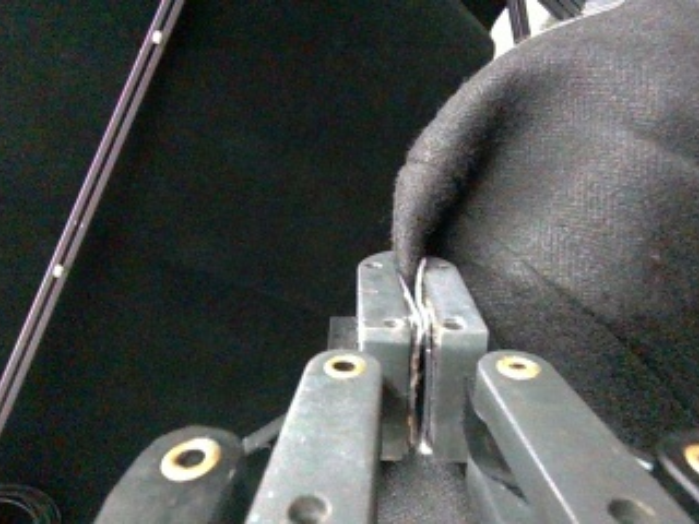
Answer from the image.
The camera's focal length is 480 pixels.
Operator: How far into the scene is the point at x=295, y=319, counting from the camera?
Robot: 4.4 ft
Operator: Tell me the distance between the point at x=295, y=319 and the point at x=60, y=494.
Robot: 2.4 ft
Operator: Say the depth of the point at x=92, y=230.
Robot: 3.5 ft
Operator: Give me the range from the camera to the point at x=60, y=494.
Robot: 3.9 ft
